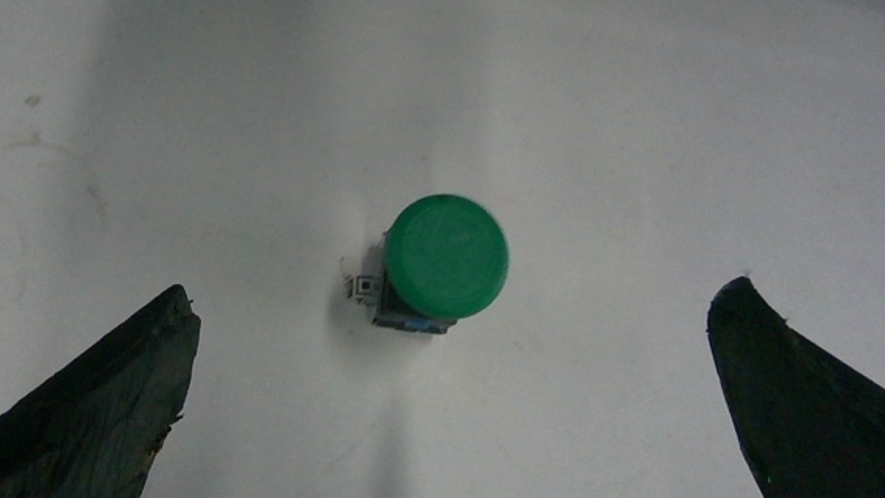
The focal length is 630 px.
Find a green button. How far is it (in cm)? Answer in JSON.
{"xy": [445, 245], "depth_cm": 18.5}
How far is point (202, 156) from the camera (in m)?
0.26
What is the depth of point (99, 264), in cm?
23.7
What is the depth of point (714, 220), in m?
0.29
